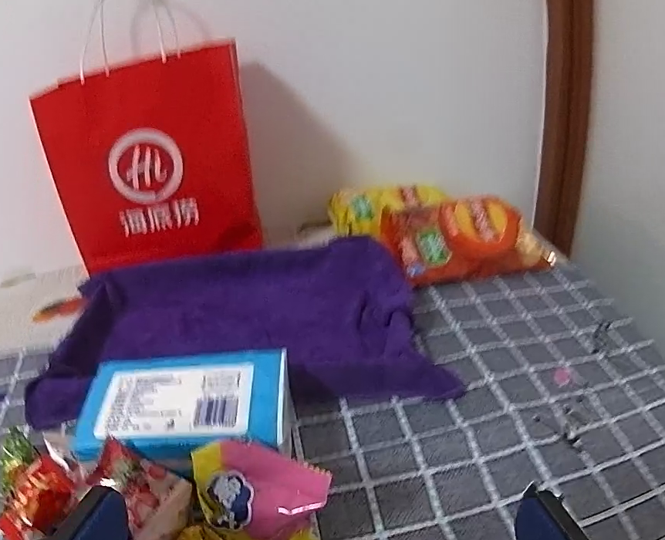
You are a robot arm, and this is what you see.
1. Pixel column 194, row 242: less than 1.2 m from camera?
Yes
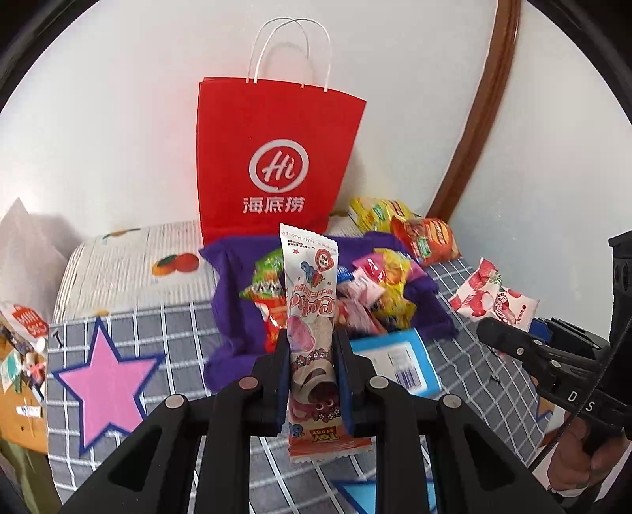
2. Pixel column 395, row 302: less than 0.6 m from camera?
Yes
